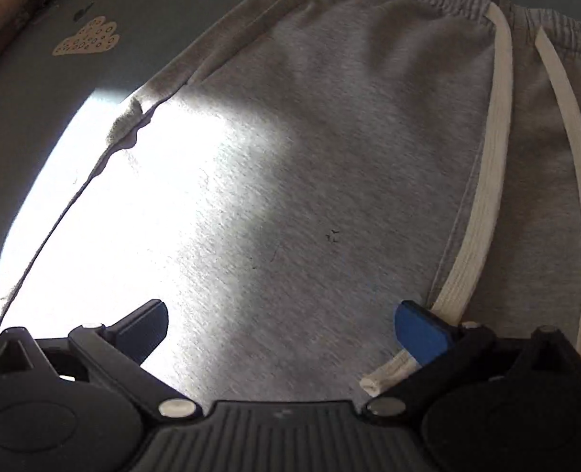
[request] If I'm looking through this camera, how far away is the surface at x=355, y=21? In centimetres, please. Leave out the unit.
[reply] 21.5
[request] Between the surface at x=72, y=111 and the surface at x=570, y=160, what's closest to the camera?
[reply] surface at x=570, y=160
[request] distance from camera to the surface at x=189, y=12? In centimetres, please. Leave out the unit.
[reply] 28.9
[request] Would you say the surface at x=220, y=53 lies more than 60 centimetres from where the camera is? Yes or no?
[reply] No
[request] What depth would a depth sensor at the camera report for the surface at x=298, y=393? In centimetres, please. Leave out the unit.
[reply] 16.1
